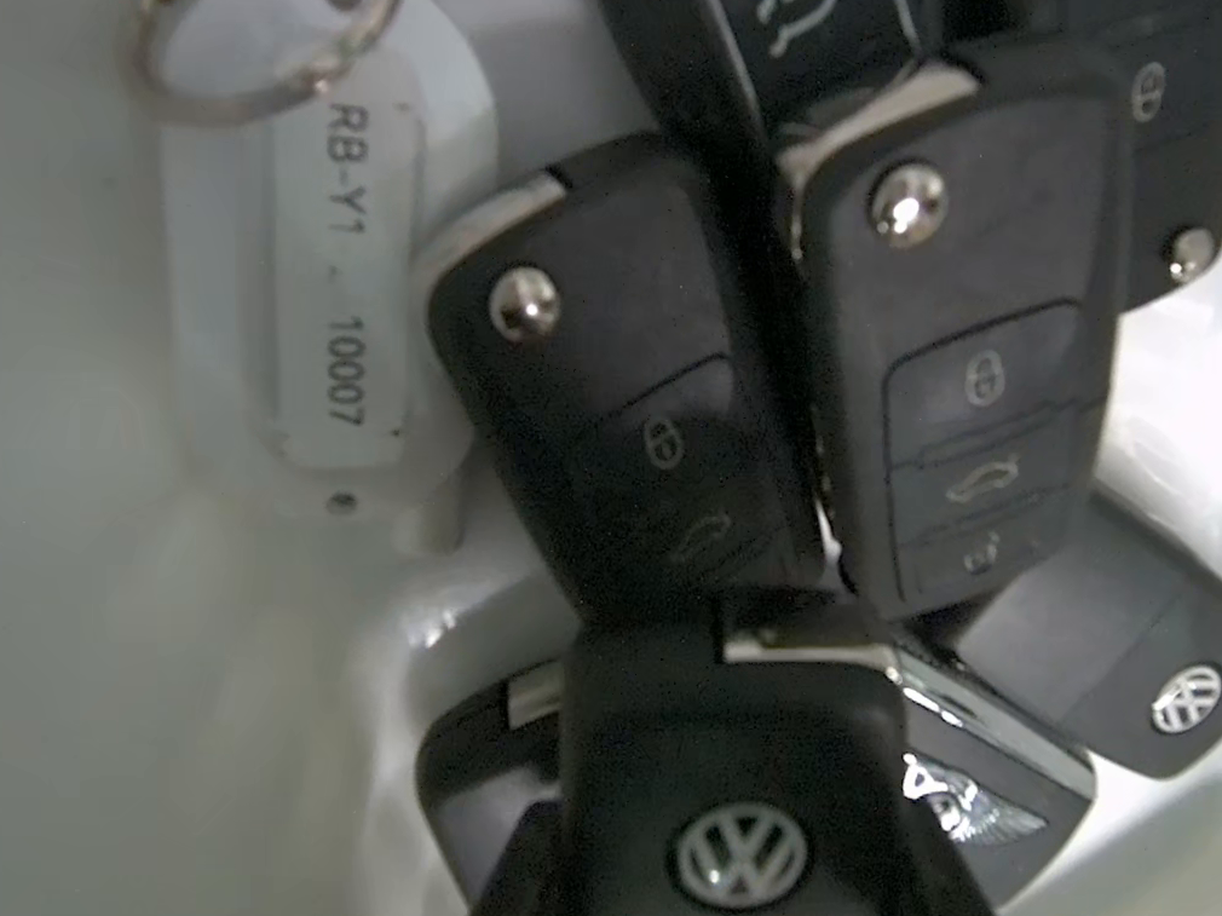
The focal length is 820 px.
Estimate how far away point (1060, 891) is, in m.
0.171
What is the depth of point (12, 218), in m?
0.087
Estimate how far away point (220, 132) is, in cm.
8.4
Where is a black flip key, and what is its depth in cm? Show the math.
Location: (1120, 641)
Edge pixels: (1038, 717), (1184, 545)
Size in pixels = √((1184 − 1038)² + (717 − 545)²) = 226 px
Actual size ≈ 3.3 cm
Distance from the camera = focal length × actual size ÷ size in pixels = 820 × 3.3 ÷ 226 = 12.0 cm
